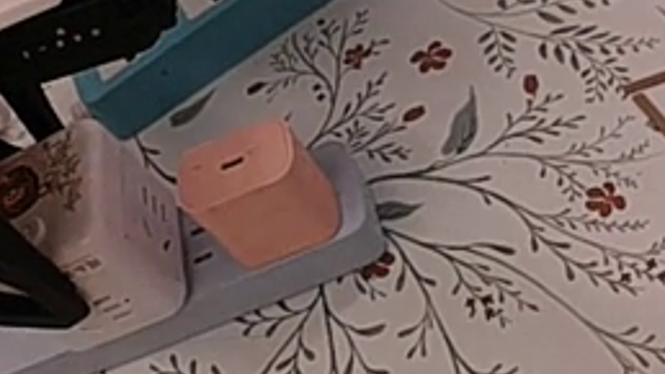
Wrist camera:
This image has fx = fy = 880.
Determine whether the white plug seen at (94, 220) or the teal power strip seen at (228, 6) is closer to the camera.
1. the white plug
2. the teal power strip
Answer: 1
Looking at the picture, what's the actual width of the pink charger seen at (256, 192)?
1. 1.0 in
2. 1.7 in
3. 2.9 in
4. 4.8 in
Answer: 2
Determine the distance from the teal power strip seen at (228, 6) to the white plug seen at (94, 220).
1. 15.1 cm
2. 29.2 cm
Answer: 1
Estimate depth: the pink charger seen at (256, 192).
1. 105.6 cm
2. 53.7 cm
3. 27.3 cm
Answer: 3
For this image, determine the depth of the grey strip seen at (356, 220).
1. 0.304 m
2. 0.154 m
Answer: 1
